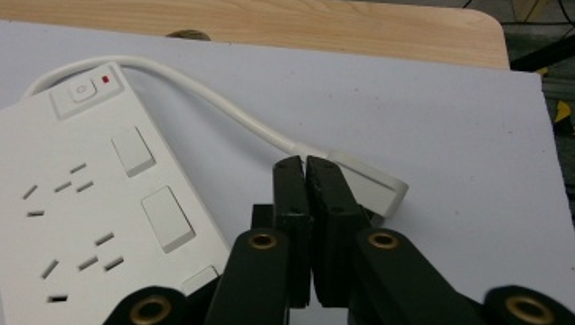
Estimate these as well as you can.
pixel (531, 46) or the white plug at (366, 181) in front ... the white plug at (366, 181)
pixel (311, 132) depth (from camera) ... 20 cm
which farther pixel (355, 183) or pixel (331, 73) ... pixel (331, 73)
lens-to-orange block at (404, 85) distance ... not in the image
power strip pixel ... (89, 227)
